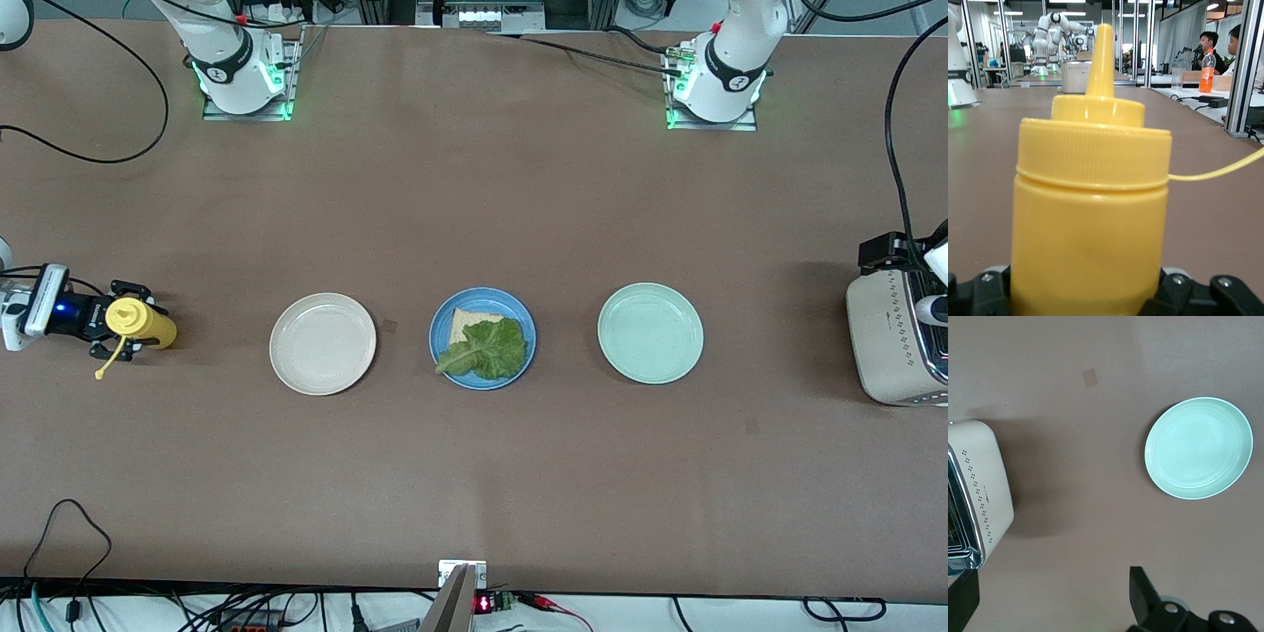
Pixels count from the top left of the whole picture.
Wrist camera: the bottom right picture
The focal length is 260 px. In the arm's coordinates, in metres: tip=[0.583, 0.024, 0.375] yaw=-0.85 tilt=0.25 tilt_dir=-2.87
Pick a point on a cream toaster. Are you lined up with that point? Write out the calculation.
Cream toaster: pixel (985, 494)
Spot straight below the gripper: (1087, 448)
Offset right in the picture ~ -0.168 m
Offset up in the picture ~ -0.052 m
Picture right, in the arm's axes = (cos(yaw), sin(yaw)) = (cos(-0.85), sin(-0.85)) = (0.660, -0.751)
Picture up, in the arm's axes = (-sin(yaw), cos(yaw)) = (0.751, 0.660)
Move = offset right * picture right + offset up * picture up = -0.168 * (0.660, -0.751) + (-0.052) * (0.751, 0.660) = (-0.150, 0.092) m
Target = tip + move = (0.583, 0.024) + (-0.150, 0.092) = (0.433, 0.116) m
Length of the move = sqrt((-0.150)**2 + 0.092**2) = 0.176 m
Lined up (within 0.02 m)? 0.176 >= 0.02, so no
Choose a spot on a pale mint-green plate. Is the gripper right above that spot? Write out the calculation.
Pale mint-green plate: pixel (1198, 448)
Spot straight below the gripper: (1087, 448)
Offset right in the picture ~ 0.220 m
Offset up in the picture ~ 0.002 m
Picture right, in the arm's axes = (cos(yaw), sin(yaw)) = (cos(-0.85), sin(-0.85)) = (0.660, -0.751)
Picture up, in the arm's axes = (-sin(yaw), cos(yaw)) = (0.751, 0.660)
Move = offset right * picture right + offset up * picture up = 0.220 * (0.660, -0.751) + 0.002 * (0.751, 0.660) = (0.147, -0.164) m
Target = tip + move = (0.583, 0.024) + (0.147, -0.164) = (0.730, -0.140) m
Length of the move = sqrt(0.147**2 + (-0.164)**2) = 0.220 m
Lined up (within 0.02 m)? 0.220 >= 0.02, so no
